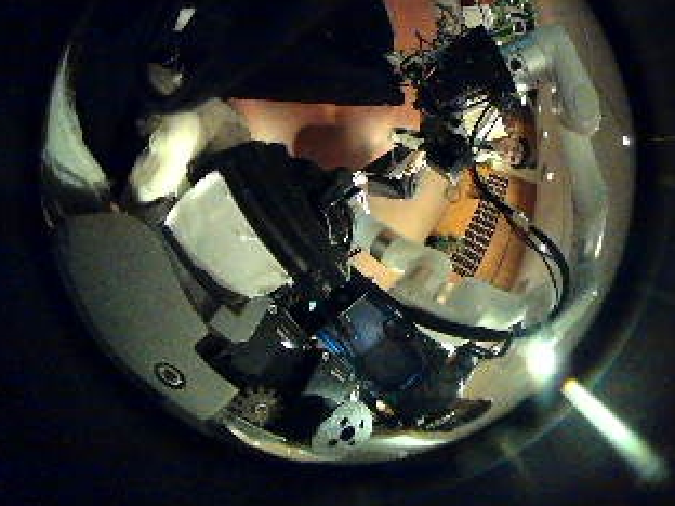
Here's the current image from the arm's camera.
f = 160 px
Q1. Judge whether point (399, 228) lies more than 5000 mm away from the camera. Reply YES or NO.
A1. NO

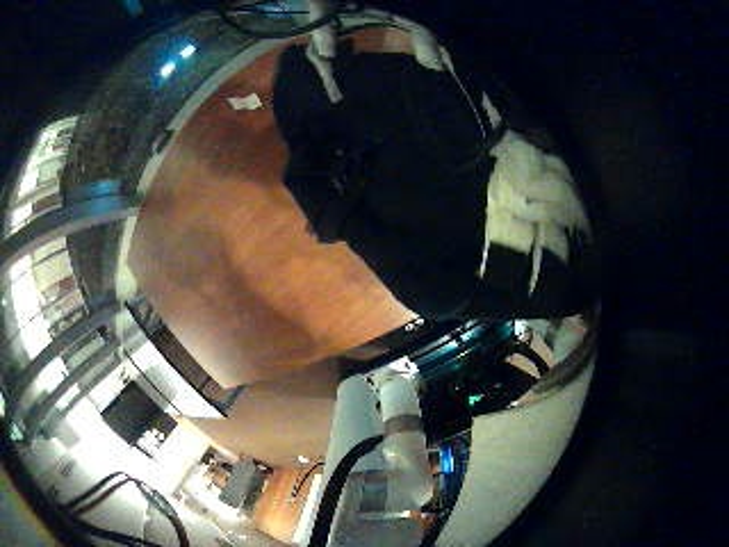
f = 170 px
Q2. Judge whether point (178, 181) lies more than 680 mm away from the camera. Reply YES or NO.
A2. NO

